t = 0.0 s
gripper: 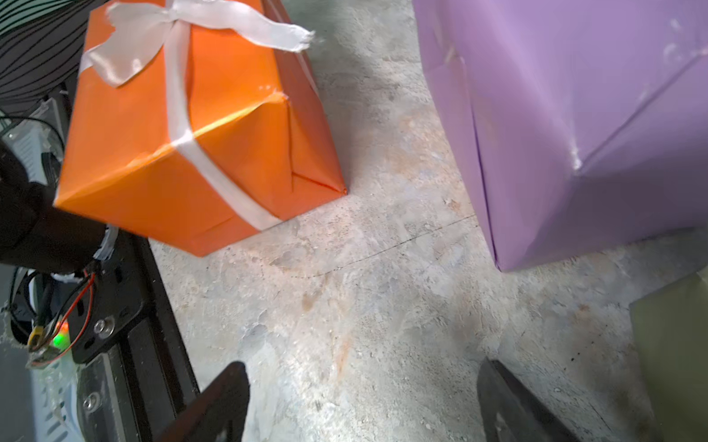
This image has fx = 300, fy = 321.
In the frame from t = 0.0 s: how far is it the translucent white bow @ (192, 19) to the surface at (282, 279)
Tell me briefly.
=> My estimate is 6.6 inches.
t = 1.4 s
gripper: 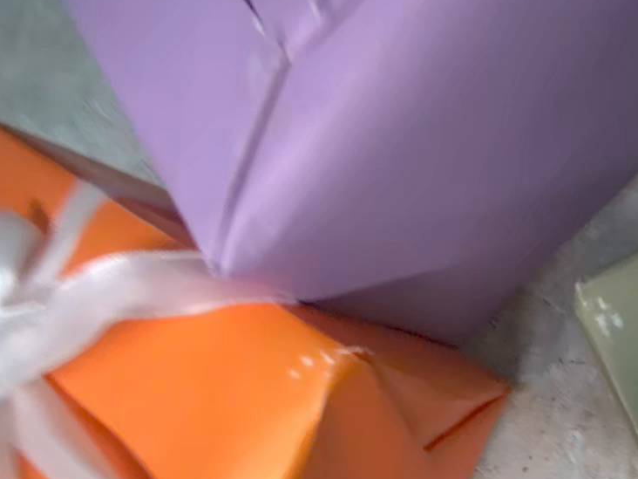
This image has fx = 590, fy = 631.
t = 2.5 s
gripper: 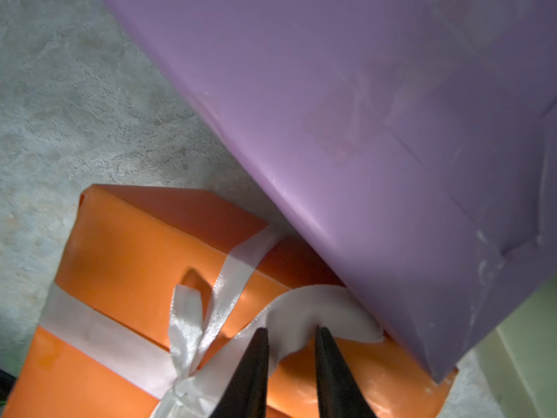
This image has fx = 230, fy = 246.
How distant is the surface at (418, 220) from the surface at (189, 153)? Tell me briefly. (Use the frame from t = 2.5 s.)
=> Somewhere around 7.5 inches.
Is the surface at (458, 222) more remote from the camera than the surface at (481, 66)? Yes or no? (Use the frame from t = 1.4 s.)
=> Yes.
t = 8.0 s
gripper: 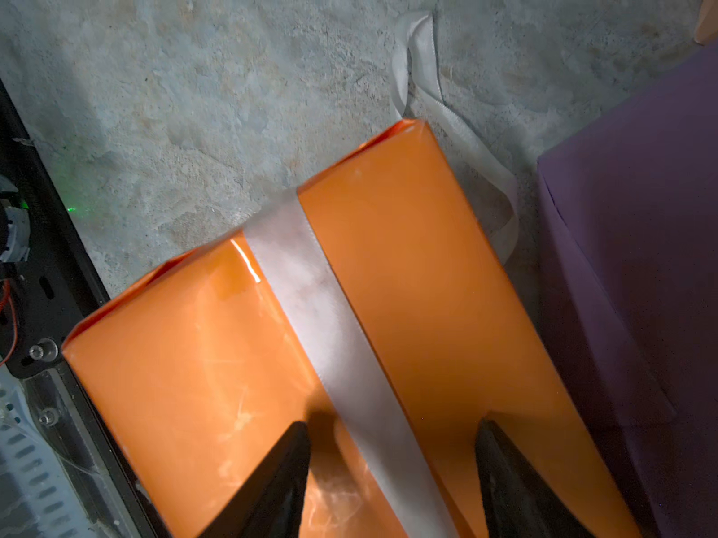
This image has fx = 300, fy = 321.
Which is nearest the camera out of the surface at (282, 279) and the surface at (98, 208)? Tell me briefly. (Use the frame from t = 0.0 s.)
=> Pretty sure it's the surface at (98, 208).
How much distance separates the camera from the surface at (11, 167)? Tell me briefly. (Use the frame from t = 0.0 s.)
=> About 8.6 inches from the camera.
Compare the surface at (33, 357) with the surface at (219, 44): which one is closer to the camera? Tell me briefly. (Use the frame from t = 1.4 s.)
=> The surface at (219, 44), by the look of it.
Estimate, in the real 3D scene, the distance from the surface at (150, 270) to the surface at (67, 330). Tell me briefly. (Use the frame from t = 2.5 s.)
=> I get 1.9 inches.
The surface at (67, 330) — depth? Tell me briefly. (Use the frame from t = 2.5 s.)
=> Approximately 4.4 inches.
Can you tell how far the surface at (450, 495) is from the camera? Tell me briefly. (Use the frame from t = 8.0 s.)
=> Close to 3.7 inches.
